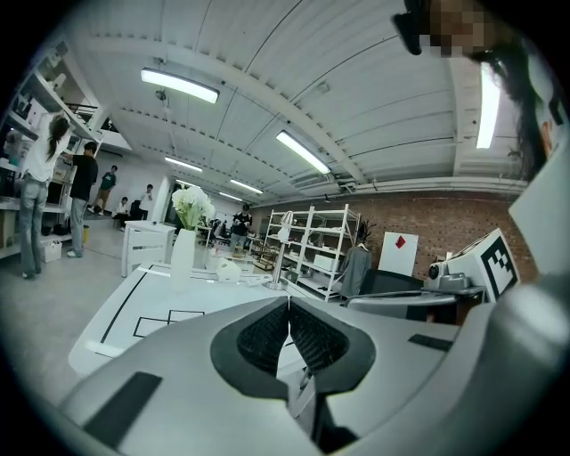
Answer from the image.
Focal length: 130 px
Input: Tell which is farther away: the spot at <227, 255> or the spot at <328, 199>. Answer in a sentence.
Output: The more distant is the spot at <328, 199>.
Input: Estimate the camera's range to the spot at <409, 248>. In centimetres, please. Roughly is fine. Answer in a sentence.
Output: It's 157 cm away.
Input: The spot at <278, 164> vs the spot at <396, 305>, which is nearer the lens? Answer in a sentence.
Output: The spot at <396, 305> is closer to the camera.
